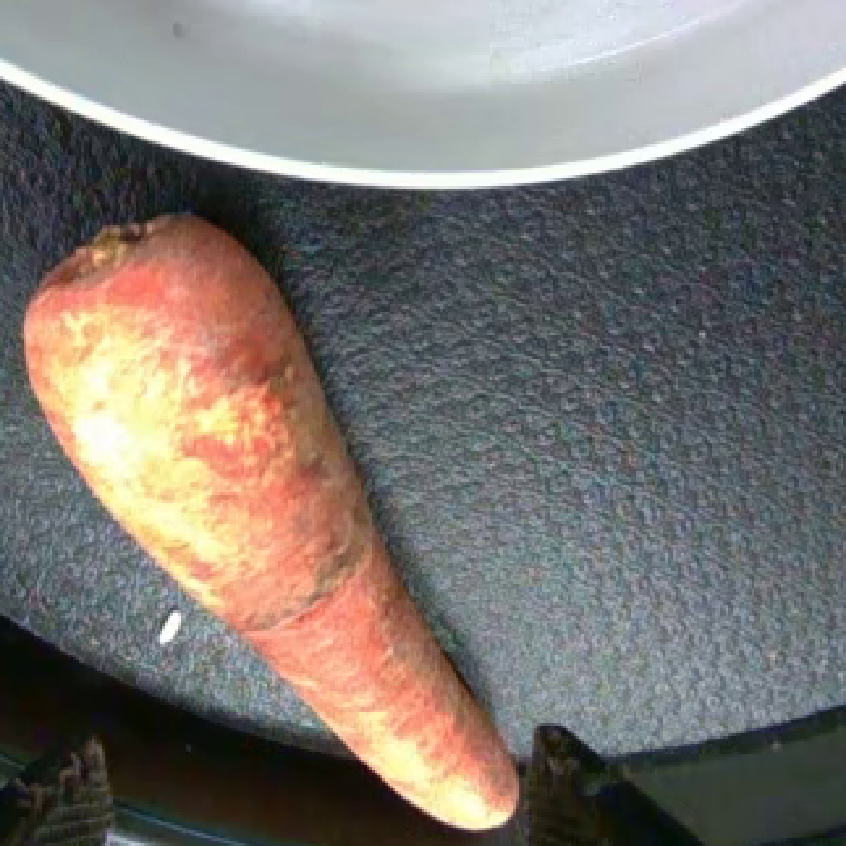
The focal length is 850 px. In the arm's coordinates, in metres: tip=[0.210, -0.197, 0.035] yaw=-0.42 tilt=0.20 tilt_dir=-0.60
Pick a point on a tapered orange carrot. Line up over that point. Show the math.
Tapered orange carrot: at (244, 498)
Spot straight below the gripper: (285, 650)
Error right in the image ≈ -0.005 m
Error up in the image ≈ 0.028 m
Image right, in the arm's axes = (cos(yaw), sin(yaw)) = (cos(-0.42), sin(-0.42)) = (0.913, -0.408)
Image up, in the arm's axes = (-sin(yaw), cos(yaw)) = (0.408, 0.913)
Move = error right × image right + error up × image up = -0.005 × (0.913, -0.408) + 0.028 × (0.408, 0.913) = (0.007, 0.028) m
Goal = tip + move = (0.210, -0.197) + (0.007, 0.028) = (0.217, -0.169) m
Distance to move = √(0.007² + 0.028²) = 0.029 m
Lined up before moving (within 0.02 m)? 0.029 ≥ 0.02, so no
